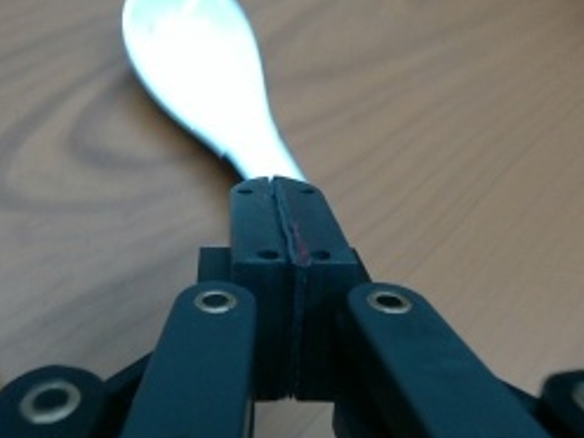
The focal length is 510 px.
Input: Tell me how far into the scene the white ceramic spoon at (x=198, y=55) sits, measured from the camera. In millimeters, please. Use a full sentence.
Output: The white ceramic spoon at (x=198, y=55) is at a depth of 169 mm.
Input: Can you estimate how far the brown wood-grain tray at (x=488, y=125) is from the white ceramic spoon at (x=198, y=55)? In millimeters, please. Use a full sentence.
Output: The actual distance between the white ceramic spoon at (x=198, y=55) and the brown wood-grain tray at (x=488, y=125) is close to 115 mm.
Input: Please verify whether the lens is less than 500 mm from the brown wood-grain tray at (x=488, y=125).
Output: yes
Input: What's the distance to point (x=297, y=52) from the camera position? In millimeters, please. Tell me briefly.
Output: The range from the camera to point (x=297, y=52) is 199 mm.
